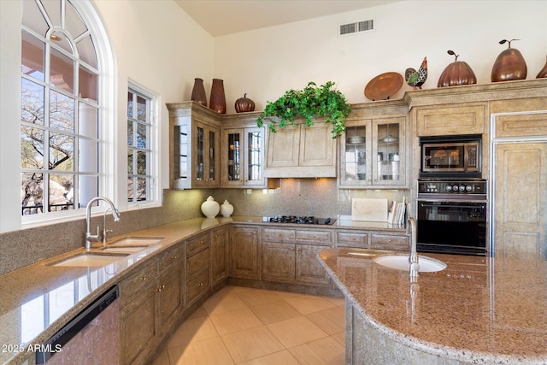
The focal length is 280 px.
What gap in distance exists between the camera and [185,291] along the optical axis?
9.23 feet

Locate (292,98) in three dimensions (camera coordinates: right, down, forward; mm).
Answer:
(245, -1067, 3584)

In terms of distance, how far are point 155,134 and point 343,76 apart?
264 centimetres

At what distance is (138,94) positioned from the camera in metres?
3.15

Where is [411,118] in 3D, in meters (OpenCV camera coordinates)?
(1.56, -0.72, 3.18)

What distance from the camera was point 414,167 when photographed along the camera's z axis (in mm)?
3076

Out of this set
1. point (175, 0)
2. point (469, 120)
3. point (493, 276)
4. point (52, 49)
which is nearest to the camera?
point (493, 276)

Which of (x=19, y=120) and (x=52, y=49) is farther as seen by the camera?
(x=52, y=49)

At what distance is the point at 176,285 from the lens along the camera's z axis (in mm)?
2629

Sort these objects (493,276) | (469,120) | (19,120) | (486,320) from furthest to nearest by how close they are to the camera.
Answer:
(469,120) > (19,120) > (493,276) > (486,320)

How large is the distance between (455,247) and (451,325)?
7.53ft

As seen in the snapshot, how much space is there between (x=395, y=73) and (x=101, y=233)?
3.80 m

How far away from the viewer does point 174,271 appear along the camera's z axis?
2592 millimetres

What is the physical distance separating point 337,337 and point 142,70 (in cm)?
338

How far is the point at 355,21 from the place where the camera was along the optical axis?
3922 mm

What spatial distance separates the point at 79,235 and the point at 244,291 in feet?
6.85

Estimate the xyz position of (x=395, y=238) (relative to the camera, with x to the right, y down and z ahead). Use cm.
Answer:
(140, 65, 324)

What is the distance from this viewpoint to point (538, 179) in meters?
2.69

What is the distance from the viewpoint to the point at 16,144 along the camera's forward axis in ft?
6.02

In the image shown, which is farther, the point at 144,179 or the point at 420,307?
the point at 144,179

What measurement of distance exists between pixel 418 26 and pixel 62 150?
4237 millimetres

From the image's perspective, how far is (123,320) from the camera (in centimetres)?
178

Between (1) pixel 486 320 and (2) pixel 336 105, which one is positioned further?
(2) pixel 336 105
